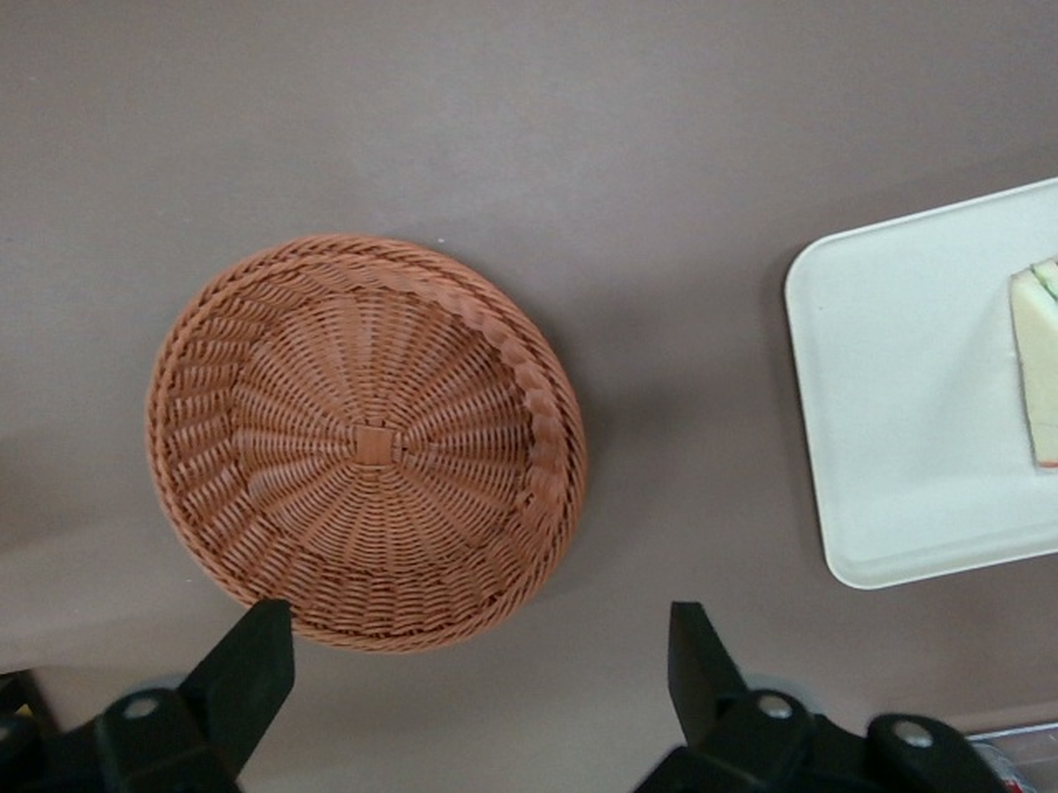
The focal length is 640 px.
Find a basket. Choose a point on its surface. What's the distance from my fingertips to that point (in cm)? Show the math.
Where the fingertips would meet: pixel (485, 610), depth ≈ 16.3 cm
Basket: pixel (366, 433), depth ≈ 45.5 cm
Ahead = object depth − fingertip depth = 45.5 − 16.3 = 29.2 cm
Right of the fingertips ≈ -10.6 cm
Down from the fingertips ≈ -3.2 cm
Distance = √(ahead² + right² + down²) = √(29.2² + (-10.6)² + (-3.2)²) = 31.2 cm
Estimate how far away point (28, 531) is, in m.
0.51
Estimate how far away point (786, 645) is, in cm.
50.8
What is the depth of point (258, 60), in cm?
40.4
